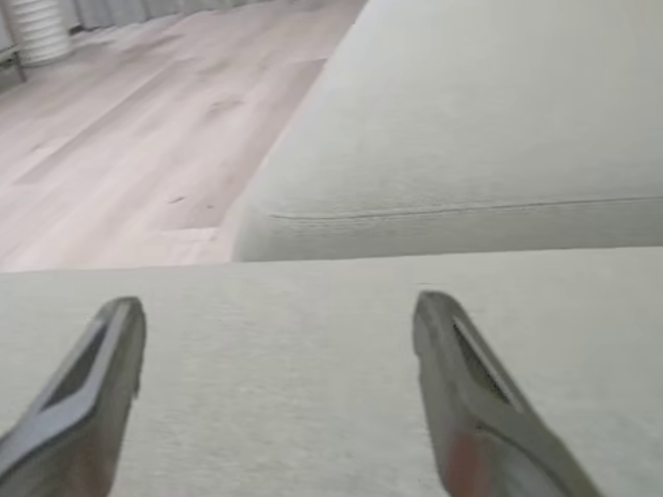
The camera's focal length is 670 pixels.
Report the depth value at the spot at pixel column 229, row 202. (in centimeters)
The spot at pixel column 229, row 202 sits about 142.1cm away.
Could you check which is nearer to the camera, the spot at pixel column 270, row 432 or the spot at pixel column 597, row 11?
the spot at pixel column 270, row 432
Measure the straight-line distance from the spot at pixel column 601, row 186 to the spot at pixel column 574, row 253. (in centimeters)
About 14.3cm apart.
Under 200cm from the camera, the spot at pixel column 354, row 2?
No
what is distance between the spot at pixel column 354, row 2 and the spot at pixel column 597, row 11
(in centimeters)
Best guess: 242.4cm.
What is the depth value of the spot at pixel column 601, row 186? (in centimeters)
Roughly 51.5cm.
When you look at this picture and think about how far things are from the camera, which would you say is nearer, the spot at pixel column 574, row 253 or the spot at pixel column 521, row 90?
The spot at pixel column 574, row 253 is the nearer one.
